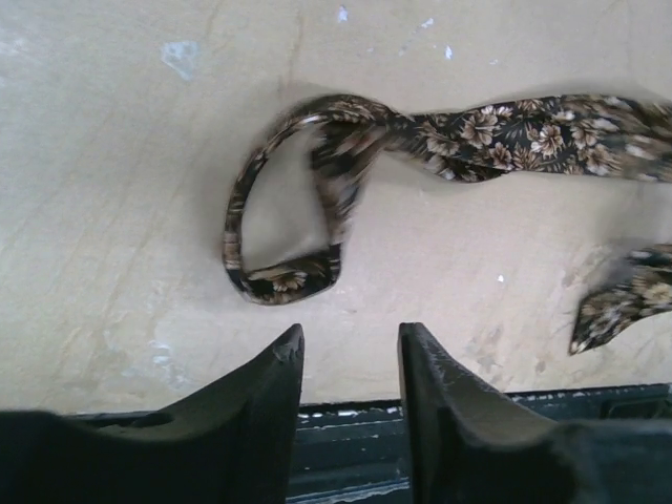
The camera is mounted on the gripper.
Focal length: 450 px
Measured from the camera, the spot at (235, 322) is 10.1 in away.
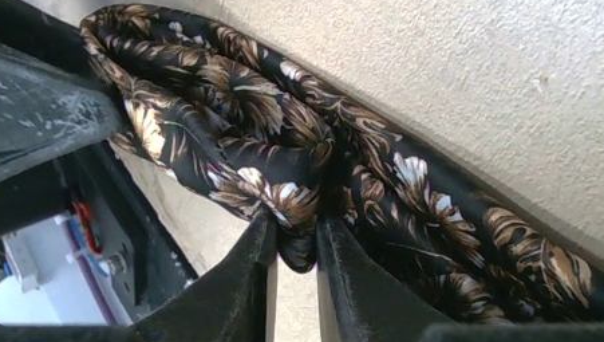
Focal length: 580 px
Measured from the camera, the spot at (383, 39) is 4.6 in away.
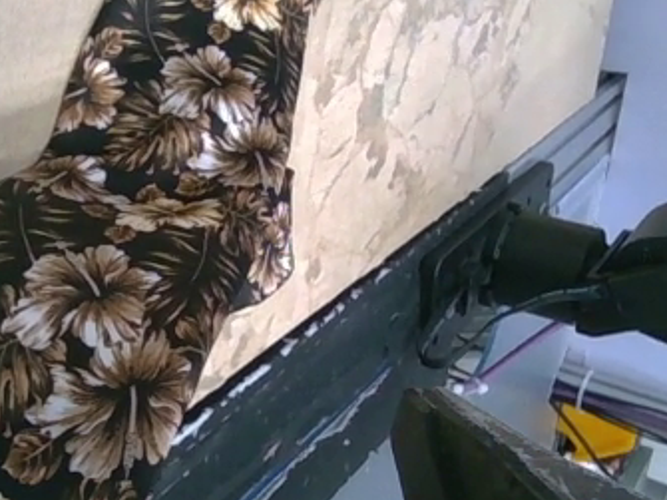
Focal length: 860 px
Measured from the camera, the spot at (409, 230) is 18.6 in away.
